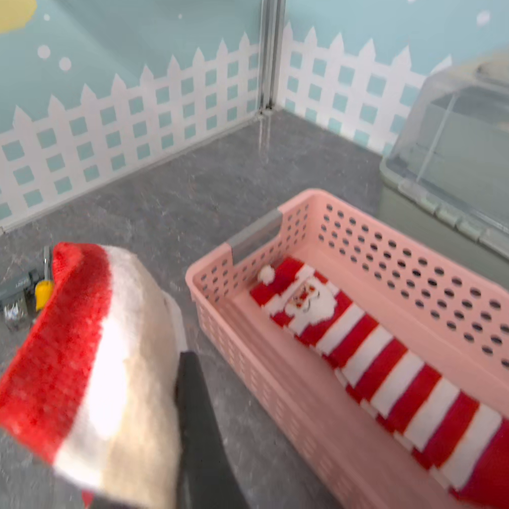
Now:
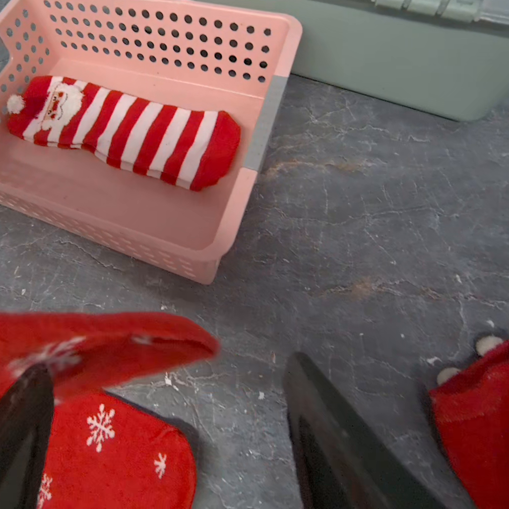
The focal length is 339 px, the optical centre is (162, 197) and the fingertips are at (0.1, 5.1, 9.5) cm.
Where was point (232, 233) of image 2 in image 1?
out of view
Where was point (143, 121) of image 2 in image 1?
[401, 371]
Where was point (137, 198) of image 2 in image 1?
[382, 457]
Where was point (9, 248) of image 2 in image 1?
[222, 412]
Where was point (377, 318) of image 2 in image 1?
out of view
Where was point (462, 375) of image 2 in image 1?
out of view
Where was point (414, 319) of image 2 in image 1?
out of view
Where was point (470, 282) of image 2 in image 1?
out of view
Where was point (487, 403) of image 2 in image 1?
out of view
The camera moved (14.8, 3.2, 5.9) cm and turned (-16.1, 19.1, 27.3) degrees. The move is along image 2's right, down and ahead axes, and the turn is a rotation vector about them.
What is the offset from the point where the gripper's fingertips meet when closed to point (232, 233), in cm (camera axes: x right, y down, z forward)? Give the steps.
Match in image 1: out of view, so can't triangulate
Depth by eye: about 19.9 cm
Right of the camera = (x - centre x) * depth / focal length = (232 - 162) * 19.9 / 339 = 4.1 cm
Down from the camera = (y - centre y) * depth / focal length = (233 - 197) * 19.9 / 339 = 2.1 cm
Offset = (right, down, depth) - fingertips = (4.1, 2.1, 19.9) - (0.1, 5.1, 9.5) = (4.0, -3.0, 10.4) cm
Is that point where the fingertips would close? no
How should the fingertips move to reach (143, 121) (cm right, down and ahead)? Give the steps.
Match in image 1: (401, 371)
Lens distortion: small
Without the rotation = (401, 371) rotated by (16.1, -19.1, -27.3) degrees = (275, 172)
Disparity in x = 275 - 143 = 132 px
Pixels from centre = 275 - 162 = 113 px
Depth = (focal length * move right - pixels from centre * move ahead) / disparity = (339 * 14.8 - 113 * 5.9) / 132 = (5017.2 - 666.7) / 132 = 4350.5 / 132 = 33.0 cm
Right of the camera: about -1.9 cm
Down from the camera: about -6.9 cm
Offset = (right, down, depth) - fingertips = (-1.9, -6.9, 33.0) - (0.1, 5.1, 9.5) = (-2.0, -12.0, 23.5) cm
Is that point where the fingertips would close? no
